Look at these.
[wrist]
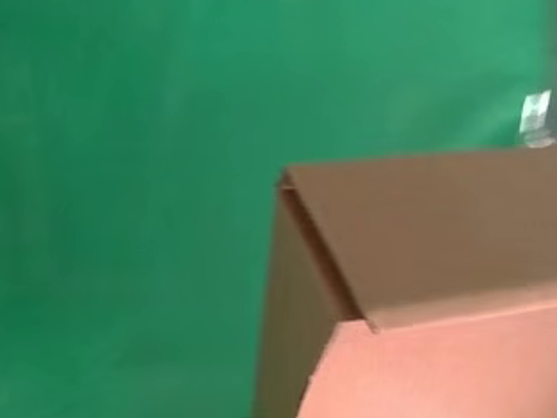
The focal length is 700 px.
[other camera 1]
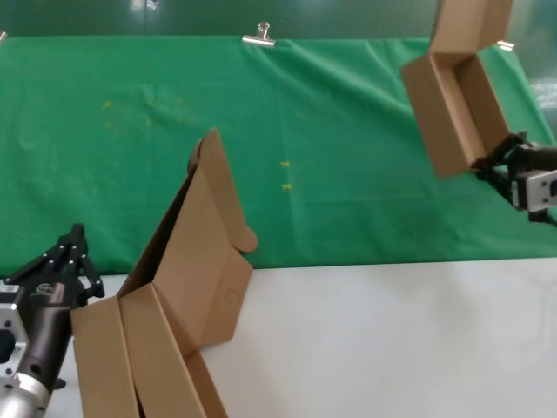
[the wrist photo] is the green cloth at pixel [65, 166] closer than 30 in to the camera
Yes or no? yes
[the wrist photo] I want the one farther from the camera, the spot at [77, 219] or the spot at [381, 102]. spot at [381, 102]
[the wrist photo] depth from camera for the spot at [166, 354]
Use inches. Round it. 13
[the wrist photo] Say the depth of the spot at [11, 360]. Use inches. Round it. 11
